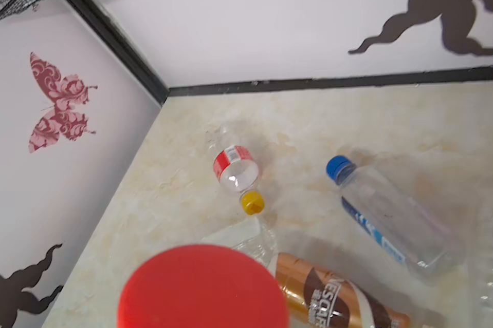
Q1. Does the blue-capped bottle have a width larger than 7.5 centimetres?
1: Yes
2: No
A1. 2

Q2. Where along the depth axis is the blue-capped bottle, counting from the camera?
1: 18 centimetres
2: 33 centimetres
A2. 2

